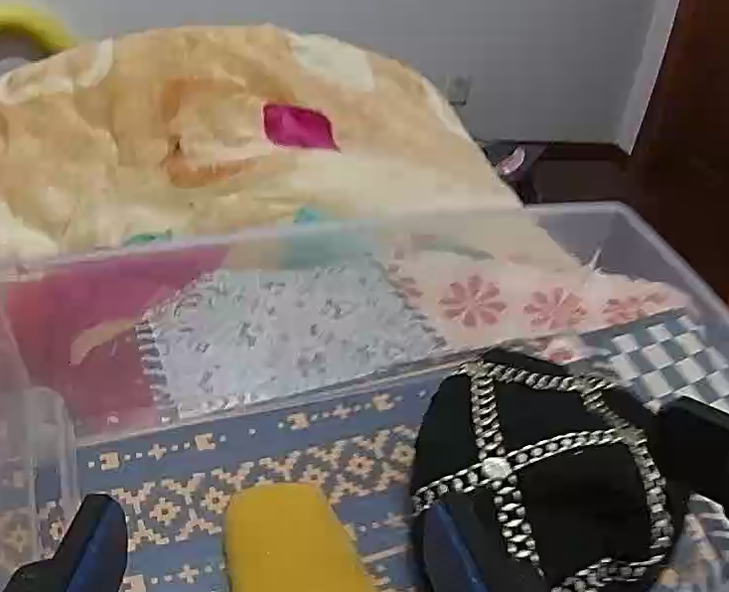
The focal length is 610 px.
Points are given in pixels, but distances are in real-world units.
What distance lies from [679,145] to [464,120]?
2.802ft

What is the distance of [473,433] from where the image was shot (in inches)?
7.67

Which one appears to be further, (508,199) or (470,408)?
(508,199)

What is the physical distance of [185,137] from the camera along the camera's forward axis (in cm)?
61.2

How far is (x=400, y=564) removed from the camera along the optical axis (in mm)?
189

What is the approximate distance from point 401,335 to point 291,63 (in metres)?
0.56

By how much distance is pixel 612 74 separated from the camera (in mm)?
2062

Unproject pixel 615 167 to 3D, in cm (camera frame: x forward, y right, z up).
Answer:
(229.8, 102.3, 52.9)

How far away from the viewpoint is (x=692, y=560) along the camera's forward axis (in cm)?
20.6

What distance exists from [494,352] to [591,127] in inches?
88.00

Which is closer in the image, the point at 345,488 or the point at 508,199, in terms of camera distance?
the point at 345,488

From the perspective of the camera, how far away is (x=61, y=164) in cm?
56.5

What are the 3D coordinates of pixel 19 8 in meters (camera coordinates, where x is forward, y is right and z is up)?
(1.098, -0.738, 0.669)

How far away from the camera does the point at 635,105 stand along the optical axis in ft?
7.13

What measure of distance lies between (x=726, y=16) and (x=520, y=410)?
2.16m

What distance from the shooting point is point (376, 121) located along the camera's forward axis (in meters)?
0.73

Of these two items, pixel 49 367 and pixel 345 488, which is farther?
pixel 345 488
